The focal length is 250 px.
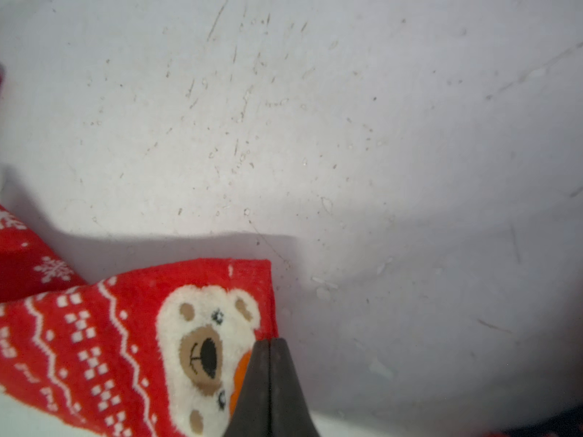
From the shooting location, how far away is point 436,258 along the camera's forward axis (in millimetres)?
105

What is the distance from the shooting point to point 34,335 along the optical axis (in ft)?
0.336

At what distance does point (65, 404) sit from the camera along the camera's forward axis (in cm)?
10.9

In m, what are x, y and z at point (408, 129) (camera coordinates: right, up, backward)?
(0.048, 0.034, -0.106)

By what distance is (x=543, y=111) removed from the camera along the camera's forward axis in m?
0.102

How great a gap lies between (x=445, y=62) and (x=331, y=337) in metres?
0.116

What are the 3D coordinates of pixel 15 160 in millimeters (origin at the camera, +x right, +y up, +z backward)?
(-162, 31, -127)

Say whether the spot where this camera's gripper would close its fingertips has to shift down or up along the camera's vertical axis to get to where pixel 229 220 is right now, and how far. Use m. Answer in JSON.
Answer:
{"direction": "up", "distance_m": 0.048}

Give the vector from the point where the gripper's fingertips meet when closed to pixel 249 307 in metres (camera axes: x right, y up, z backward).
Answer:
(-0.009, 0.013, -0.009)

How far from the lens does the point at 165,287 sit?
109 millimetres

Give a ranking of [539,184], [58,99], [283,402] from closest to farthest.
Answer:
[283,402], [539,184], [58,99]

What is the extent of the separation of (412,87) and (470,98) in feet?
0.072

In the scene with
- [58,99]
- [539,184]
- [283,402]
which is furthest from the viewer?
[58,99]

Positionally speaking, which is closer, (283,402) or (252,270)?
(283,402)

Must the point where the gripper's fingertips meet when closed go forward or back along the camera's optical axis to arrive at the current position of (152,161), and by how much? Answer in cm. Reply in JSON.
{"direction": "forward", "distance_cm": 2.2}

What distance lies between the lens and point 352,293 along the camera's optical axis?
0.356 feet

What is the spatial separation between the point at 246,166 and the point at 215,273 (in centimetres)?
4.8

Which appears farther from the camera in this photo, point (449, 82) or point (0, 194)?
point (0, 194)

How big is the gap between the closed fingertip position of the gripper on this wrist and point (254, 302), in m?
0.019

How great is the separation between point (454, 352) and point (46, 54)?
24.7 centimetres

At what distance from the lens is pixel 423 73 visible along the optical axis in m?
0.106

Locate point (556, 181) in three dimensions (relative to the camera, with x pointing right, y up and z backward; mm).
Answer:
(97, 13, -101)

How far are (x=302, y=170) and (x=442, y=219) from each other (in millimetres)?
59

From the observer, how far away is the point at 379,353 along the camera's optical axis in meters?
0.107

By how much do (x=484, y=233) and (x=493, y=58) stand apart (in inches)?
2.52

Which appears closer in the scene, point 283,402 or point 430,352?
point 283,402

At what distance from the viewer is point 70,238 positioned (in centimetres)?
12.2
